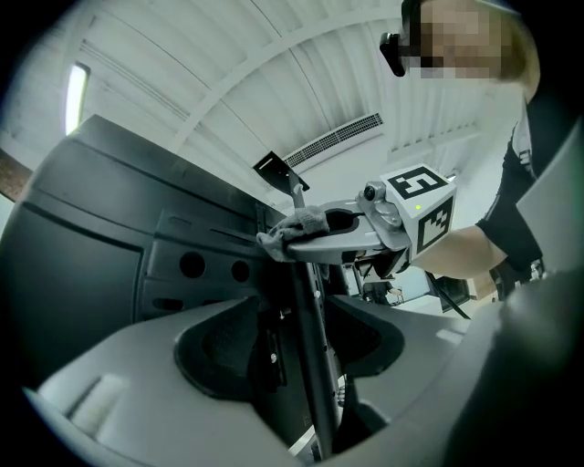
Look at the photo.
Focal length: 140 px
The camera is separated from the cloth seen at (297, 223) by 13.8 cm.
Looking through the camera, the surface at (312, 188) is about 182.4 cm away.
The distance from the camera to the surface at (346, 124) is 110.8 cm.
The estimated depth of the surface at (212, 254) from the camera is 16.2 cm.
